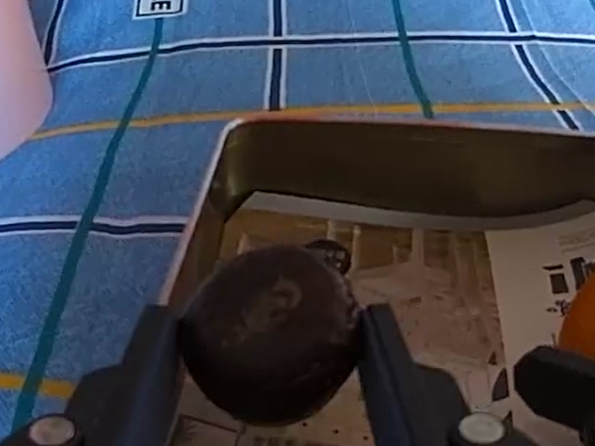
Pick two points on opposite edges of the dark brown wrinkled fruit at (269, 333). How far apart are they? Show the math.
Real size ≈ 3.7 cm
Endpoints: (255, 248), (286, 425)
Size in the image = √((286 − 255)² + (425 − 248)²) = 180 px
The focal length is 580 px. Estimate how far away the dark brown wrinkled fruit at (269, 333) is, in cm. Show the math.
Depth = focal length × real size / size in the image = 580 × 3.7 / 180 = 11.9 cm
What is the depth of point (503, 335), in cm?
17.3
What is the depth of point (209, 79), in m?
0.321
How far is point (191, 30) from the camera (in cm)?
35.7
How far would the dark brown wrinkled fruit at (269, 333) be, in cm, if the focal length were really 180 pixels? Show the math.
Depth = focal length × real size / size in the image = 180 × 3.7 / 180 = 3.7 cm
